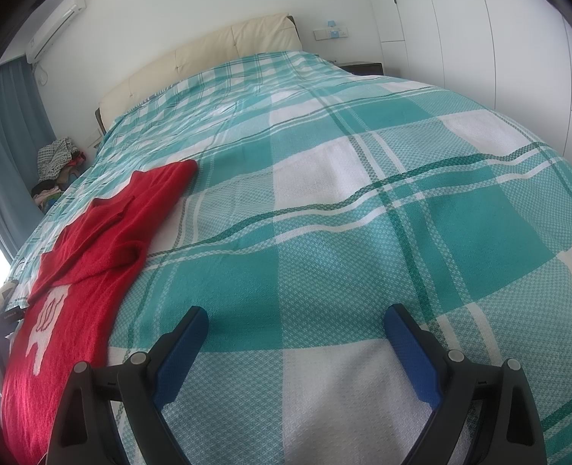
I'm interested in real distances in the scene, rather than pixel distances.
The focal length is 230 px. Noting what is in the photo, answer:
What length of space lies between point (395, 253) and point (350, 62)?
172.5 centimetres

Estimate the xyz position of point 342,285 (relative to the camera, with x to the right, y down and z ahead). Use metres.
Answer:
(0.026, 0.024, 0.104)

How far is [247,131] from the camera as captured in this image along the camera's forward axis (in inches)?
12.05

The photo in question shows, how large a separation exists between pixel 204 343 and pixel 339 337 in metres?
0.063

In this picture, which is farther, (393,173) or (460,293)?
(393,173)

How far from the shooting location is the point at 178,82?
1.140m

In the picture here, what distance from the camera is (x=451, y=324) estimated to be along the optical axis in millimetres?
73

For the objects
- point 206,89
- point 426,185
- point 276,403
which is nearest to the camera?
point 276,403

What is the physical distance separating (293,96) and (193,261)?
1.190ft

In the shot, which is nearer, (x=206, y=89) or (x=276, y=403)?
(x=276, y=403)

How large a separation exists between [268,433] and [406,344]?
61 millimetres

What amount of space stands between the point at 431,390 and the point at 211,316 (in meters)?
0.104

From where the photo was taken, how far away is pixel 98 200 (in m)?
0.340

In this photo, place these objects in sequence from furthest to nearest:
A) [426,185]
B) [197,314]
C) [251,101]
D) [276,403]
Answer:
1. [251,101]
2. [426,185]
3. [197,314]
4. [276,403]

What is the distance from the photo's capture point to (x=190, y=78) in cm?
110.7

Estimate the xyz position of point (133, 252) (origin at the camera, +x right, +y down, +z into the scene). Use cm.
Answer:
(-13.1, 1.6, 17.0)

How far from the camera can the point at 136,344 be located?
10.7 centimetres

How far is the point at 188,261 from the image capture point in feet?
0.500

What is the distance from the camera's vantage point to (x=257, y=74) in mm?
1071

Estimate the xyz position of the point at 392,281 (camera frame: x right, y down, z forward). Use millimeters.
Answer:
(49, 22, 98)

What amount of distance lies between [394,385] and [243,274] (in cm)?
9.3

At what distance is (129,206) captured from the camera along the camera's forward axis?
250mm
